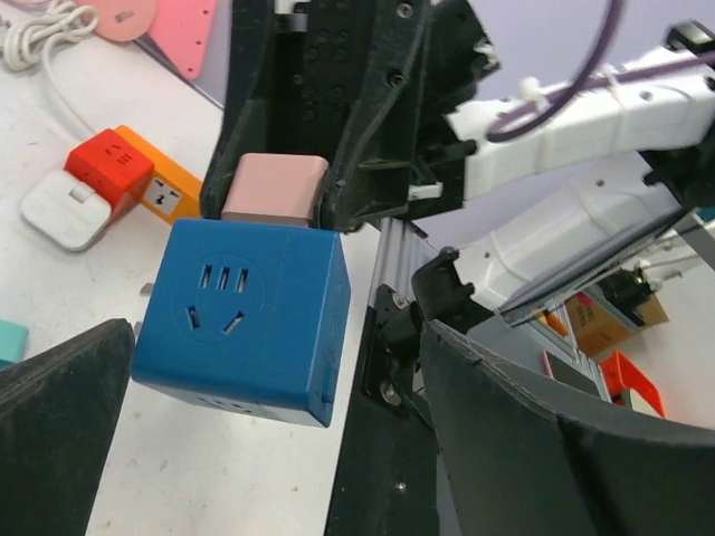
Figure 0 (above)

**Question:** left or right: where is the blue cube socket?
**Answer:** left

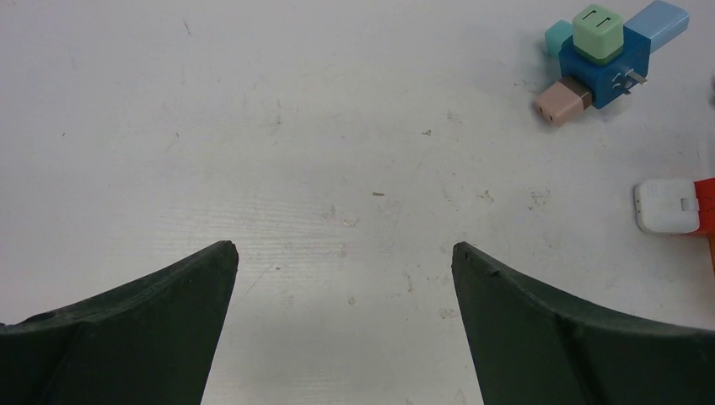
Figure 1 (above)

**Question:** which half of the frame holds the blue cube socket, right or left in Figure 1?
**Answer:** right

